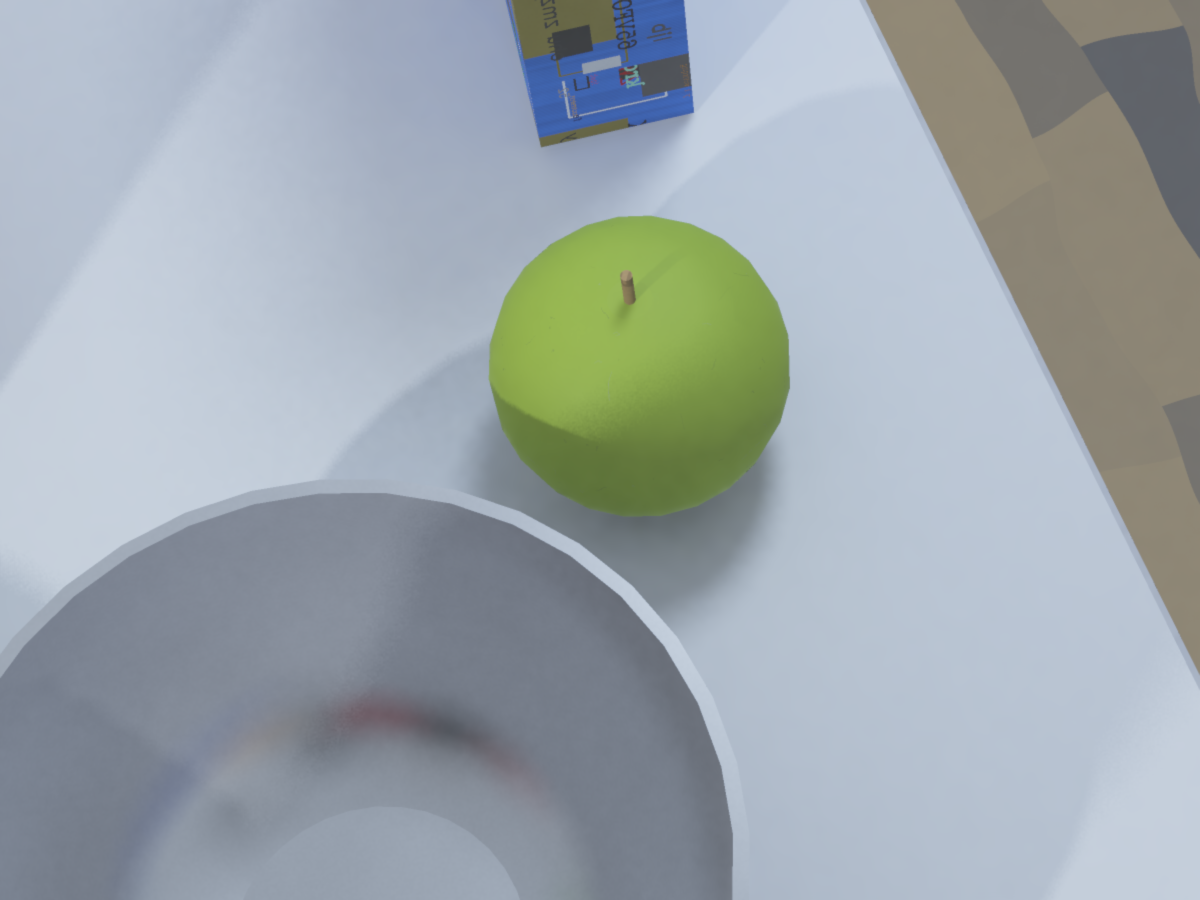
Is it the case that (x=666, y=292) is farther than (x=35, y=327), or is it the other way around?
(x=35, y=327)

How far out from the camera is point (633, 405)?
1.732 feet

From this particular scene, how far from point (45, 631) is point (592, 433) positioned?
11.7 cm

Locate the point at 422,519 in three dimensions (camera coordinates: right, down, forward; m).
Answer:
(-0.035, 0.014, 0.515)

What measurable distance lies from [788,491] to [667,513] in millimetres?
35

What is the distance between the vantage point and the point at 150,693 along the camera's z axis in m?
0.533

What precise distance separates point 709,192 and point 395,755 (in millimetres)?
156

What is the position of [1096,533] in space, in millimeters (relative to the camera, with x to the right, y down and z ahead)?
(109, 18, 566)

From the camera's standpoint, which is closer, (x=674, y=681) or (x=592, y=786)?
(x=674, y=681)

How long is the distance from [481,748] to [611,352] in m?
0.089

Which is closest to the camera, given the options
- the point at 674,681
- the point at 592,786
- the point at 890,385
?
the point at 674,681

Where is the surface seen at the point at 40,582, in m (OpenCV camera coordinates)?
(-0.126, 0.030, 0.581)

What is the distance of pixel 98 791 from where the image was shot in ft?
1.741

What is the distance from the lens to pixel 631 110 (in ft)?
2.010

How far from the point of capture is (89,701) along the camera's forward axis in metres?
0.524

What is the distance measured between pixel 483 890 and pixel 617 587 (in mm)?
82

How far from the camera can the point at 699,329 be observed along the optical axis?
1.740ft

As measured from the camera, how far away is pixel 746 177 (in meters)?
0.611

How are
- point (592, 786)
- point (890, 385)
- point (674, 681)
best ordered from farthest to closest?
point (890, 385) → point (592, 786) → point (674, 681)

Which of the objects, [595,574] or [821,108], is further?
[821,108]

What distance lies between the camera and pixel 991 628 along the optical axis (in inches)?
21.97

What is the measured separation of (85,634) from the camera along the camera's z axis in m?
0.515

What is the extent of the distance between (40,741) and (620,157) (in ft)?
0.655
